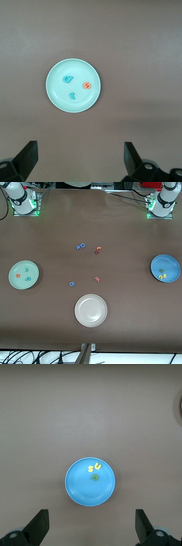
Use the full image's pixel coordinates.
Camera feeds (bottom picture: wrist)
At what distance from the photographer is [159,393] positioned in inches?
22.89

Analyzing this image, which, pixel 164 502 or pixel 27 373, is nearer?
pixel 27 373

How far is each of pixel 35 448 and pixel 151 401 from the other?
0.504 meters

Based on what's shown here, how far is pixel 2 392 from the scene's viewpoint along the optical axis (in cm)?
58.0

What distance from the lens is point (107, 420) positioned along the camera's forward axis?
23.18 inches

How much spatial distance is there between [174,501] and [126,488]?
22.6 cm

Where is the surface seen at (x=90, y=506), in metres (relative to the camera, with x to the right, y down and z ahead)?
(-0.002, 0.216, 0.615)

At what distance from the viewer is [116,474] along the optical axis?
60.5cm

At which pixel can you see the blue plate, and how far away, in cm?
[80, 490], 60.3 cm

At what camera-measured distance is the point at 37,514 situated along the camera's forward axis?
0.136 metres

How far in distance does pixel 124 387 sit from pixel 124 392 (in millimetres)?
21

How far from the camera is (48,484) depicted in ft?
1.990

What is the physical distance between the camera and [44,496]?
2.001 ft

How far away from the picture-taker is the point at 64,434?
59.3 centimetres

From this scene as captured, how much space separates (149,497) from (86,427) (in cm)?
39.6

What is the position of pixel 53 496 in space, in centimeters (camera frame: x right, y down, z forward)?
(-15.2, 17.0, 61.0)
